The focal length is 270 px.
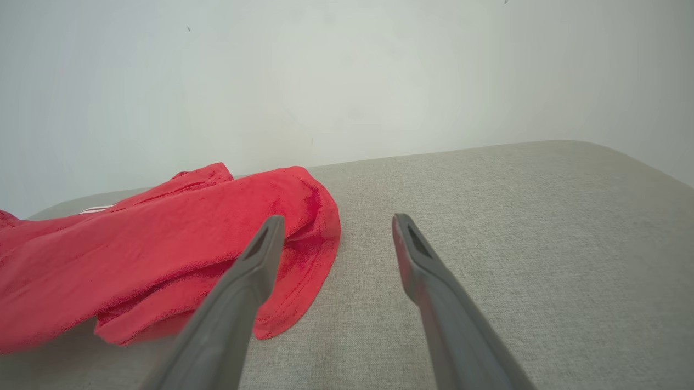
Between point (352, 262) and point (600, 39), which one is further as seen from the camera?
point (600, 39)

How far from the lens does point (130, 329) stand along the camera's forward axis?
169mm

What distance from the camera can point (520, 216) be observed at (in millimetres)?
249

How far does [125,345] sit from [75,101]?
677 millimetres

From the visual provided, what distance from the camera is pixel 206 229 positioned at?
20.8 cm

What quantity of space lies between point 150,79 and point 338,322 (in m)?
0.64

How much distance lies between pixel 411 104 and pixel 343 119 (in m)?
0.14

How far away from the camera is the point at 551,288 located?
0.589 ft

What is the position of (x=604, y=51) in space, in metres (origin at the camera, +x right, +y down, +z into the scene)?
(0.458, -0.256, 0.471)

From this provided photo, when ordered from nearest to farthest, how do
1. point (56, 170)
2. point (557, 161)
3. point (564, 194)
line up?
point (564, 194) < point (557, 161) < point (56, 170)

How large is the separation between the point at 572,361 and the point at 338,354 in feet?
0.45

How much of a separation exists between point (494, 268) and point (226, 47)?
577mm

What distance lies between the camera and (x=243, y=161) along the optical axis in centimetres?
62.6

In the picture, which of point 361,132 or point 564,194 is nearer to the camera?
point 564,194

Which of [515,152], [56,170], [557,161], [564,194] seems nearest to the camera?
[564,194]

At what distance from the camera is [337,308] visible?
0.19 meters

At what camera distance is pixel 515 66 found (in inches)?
19.62

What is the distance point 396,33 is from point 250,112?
1.052 ft

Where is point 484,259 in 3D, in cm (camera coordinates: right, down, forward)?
(10.9, 5.2, 20.9)

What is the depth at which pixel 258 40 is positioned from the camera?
0.51m

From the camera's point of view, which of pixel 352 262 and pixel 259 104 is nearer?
pixel 352 262

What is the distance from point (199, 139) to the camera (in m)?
0.61

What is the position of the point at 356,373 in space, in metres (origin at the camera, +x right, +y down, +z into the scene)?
(0.006, 0.109, 0.154)
